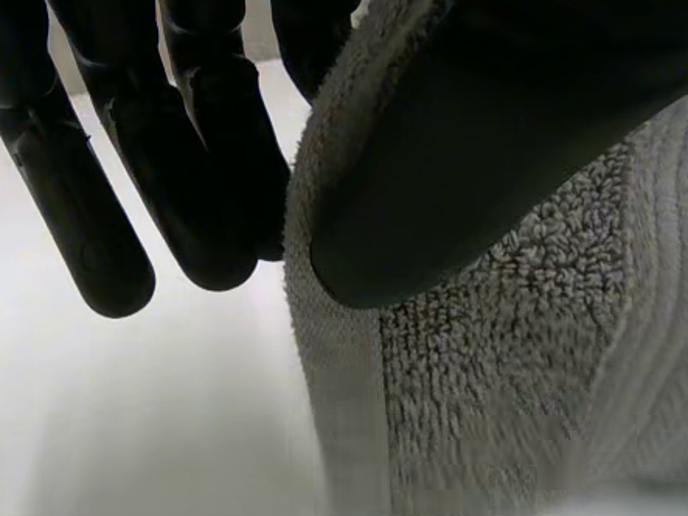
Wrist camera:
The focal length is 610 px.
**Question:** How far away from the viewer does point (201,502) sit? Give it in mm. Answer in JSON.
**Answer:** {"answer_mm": 240}

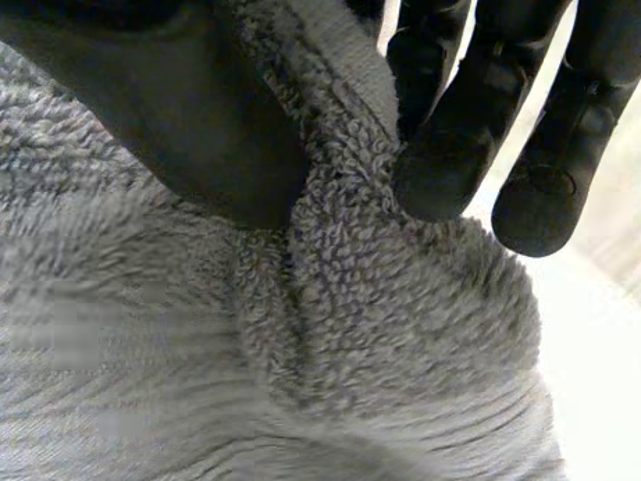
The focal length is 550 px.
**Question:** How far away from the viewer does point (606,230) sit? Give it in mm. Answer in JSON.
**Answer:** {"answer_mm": 565}

